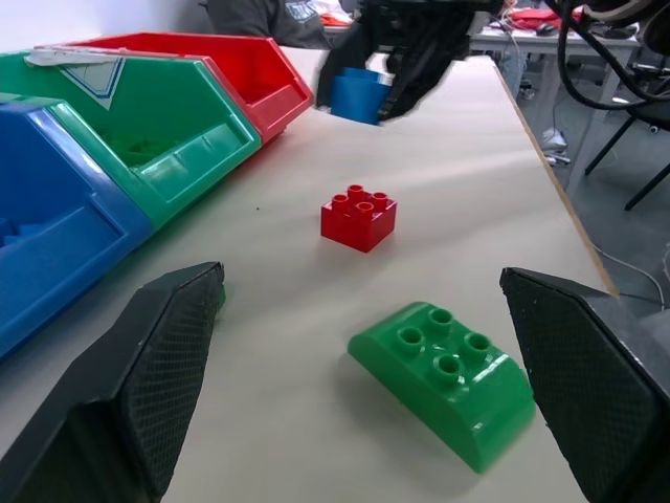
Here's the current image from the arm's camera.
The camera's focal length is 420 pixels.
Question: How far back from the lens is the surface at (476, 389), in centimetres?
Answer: 13

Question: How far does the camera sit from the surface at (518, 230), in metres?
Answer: 0.25

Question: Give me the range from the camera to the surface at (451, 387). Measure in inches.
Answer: 5

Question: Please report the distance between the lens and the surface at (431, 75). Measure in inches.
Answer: 9

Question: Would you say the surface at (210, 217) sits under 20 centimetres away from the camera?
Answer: No.

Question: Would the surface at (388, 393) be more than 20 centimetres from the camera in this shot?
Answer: No.

